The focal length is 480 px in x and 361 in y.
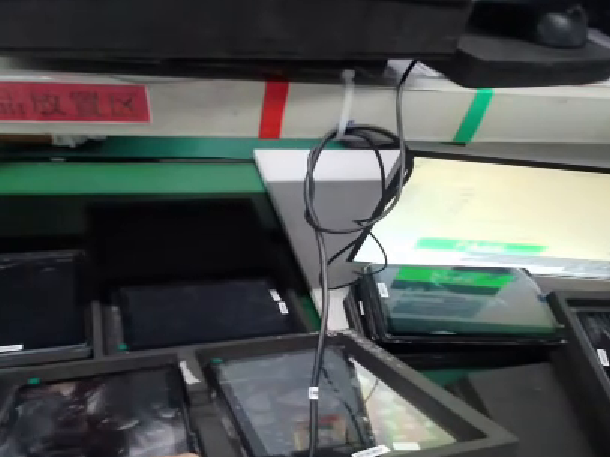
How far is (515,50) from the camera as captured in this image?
0.425 m

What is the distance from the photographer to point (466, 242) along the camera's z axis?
2.212 feet

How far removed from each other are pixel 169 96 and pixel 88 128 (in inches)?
2.42

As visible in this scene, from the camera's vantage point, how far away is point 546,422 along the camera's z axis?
0.563 metres

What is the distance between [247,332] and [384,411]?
307 mm

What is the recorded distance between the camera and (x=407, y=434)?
35.6 cm

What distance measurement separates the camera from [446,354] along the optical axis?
0.653 meters

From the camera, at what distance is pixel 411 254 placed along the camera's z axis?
0.709 m

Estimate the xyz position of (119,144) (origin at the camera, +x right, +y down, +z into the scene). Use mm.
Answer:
(-405, -231, 1117)

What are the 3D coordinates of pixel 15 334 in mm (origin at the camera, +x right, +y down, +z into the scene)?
(-396, 188, 610)

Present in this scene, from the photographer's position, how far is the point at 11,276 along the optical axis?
71.2 cm

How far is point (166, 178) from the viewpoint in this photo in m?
1.046

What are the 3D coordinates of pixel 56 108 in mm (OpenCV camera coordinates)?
(-156, -96, 327)

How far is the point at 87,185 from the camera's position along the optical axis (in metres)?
0.992
